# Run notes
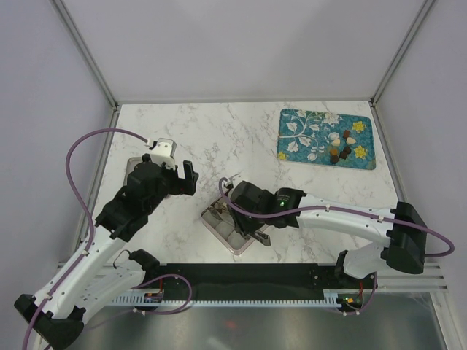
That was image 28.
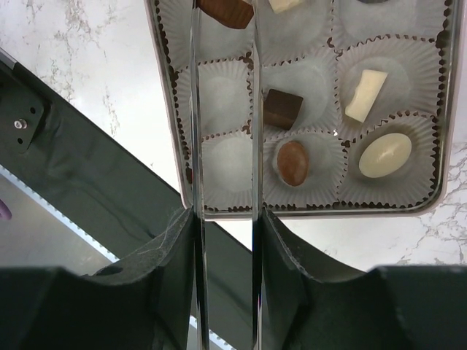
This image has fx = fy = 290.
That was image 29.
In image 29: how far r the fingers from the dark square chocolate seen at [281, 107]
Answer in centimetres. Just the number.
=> 10.3
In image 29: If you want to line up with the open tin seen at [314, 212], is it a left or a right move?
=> right
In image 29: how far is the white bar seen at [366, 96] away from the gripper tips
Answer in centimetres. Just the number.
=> 13.2
